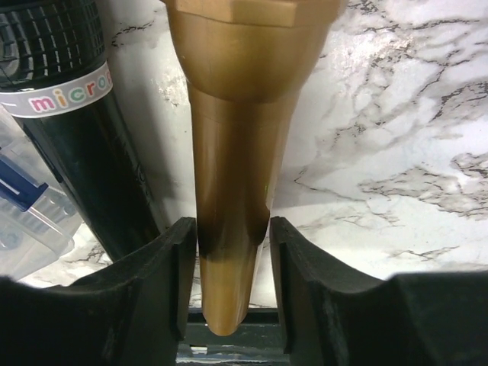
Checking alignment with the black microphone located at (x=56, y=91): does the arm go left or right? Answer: Pretty sure it's left.
